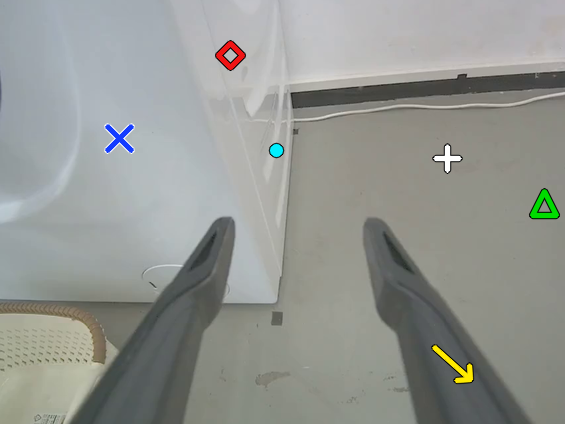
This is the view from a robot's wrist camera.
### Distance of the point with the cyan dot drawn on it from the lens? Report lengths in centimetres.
51.5cm.

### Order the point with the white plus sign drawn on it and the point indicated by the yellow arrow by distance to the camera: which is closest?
The point indicated by the yellow arrow.

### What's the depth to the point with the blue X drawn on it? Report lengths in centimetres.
24.7cm.

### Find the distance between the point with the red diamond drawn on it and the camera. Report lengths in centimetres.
28.2cm.

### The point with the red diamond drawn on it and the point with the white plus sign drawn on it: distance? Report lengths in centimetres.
51.3cm.

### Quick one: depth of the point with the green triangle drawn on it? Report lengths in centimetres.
53.8cm.

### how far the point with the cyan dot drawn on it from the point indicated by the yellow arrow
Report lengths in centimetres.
47.5cm.

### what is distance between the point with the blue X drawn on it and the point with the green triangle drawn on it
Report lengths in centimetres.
64.4cm.

